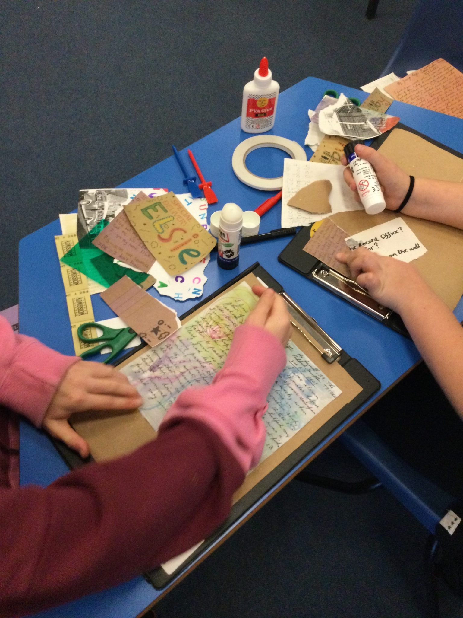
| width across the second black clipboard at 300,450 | 20.9 cm |
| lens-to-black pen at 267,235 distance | 61.4 cm |
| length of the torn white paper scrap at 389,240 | 10.4 cm |
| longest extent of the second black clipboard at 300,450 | 32.0 cm |
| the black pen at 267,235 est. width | 1.1 cm |
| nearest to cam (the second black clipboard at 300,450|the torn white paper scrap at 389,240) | the second black clipboard |
